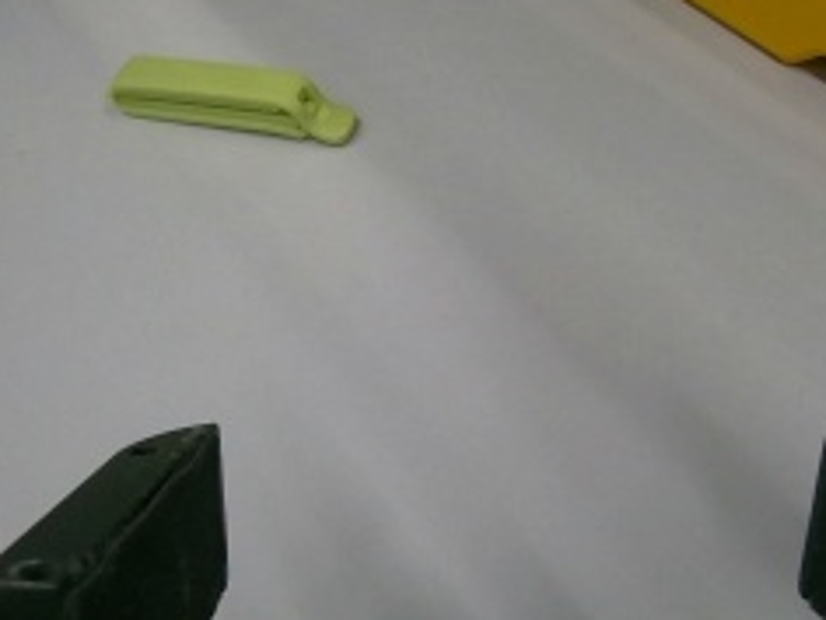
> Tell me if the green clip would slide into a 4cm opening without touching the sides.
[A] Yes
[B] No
A
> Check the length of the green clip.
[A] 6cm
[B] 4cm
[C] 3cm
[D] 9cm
A
